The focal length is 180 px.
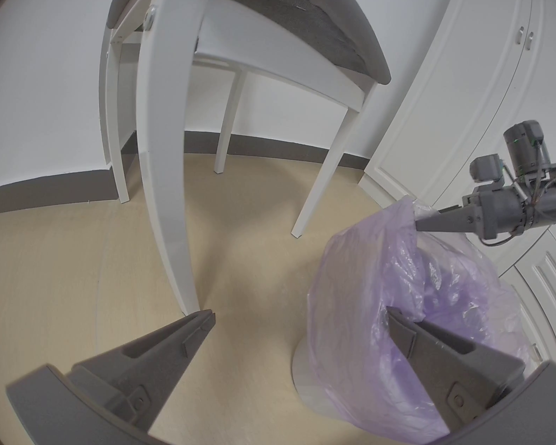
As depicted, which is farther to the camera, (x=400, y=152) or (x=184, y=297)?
(x=400, y=152)

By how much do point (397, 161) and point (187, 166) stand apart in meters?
0.898

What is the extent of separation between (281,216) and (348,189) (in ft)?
1.571

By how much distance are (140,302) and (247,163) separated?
0.636m

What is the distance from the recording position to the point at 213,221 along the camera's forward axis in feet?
1.555

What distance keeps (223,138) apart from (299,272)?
1.550 ft

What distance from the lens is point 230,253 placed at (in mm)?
417

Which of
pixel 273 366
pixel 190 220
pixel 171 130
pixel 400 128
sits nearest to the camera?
pixel 171 130

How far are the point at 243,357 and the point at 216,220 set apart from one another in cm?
33.0

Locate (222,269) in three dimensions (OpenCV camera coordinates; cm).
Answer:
(-12.1, 10.1, 38.0)

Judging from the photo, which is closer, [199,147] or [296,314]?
[296,314]

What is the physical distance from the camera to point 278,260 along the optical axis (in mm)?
441

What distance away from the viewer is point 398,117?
0.679 meters

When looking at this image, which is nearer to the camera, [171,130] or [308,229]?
[171,130]

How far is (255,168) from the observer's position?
29.19 inches

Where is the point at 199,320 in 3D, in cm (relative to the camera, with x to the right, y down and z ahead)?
(-4.1, 5.0, 8.3)

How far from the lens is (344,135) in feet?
1.081

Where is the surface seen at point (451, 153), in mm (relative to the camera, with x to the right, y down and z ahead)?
(673, -275, 503)

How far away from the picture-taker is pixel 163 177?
114 millimetres

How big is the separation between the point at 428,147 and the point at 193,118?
3.122 feet

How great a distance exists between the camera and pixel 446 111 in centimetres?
48.0

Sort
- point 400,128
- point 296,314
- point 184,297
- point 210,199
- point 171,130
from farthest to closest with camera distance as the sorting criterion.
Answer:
point 400,128
point 210,199
point 296,314
point 184,297
point 171,130

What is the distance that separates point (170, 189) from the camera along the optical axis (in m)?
0.124
